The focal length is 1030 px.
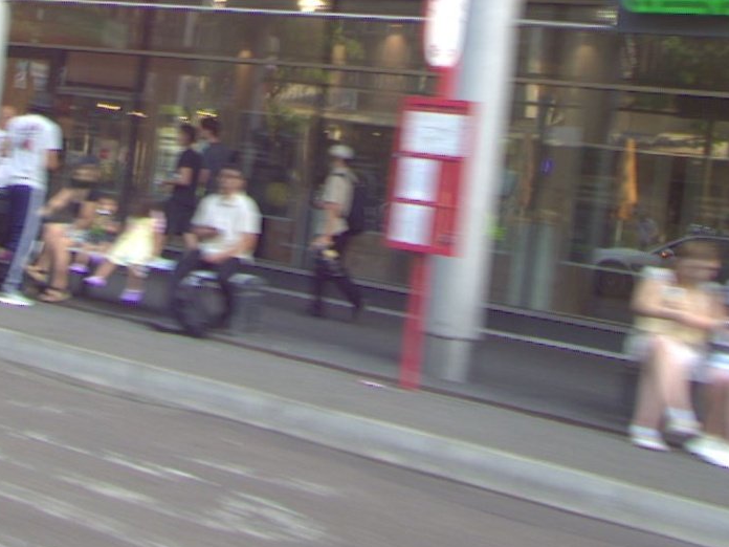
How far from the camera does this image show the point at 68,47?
16360 mm

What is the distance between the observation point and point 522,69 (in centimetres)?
1355

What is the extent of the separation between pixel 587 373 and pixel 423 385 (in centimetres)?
246

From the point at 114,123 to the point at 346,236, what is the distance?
4.48 m

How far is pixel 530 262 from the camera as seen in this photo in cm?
1130

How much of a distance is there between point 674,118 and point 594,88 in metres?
6.18

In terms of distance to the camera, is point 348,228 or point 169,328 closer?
point 169,328

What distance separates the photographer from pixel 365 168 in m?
12.1

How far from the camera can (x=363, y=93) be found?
1409 centimetres

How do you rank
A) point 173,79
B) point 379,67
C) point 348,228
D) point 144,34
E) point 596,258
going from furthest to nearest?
point 173,79
point 379,67
point 144,34
point 596,258
point 348,228

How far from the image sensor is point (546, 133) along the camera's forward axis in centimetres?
1118

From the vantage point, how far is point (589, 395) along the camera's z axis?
8.83 metres

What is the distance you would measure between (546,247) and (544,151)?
989 millimetres

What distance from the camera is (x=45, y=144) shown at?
8.41 meters

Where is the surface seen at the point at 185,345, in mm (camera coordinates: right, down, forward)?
(-1383, 540, 7948)

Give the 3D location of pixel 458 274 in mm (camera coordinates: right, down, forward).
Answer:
(689, -8, 8235)

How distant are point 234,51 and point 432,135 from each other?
309 inches

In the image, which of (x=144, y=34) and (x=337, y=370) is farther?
(x=144, y=34)

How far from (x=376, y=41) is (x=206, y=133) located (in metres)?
3.13

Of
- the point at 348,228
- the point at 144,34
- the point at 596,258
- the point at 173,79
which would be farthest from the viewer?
the point at 173,79

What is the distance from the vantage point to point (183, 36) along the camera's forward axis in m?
15.4

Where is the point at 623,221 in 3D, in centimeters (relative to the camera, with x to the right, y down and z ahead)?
(260, -54, 1123)
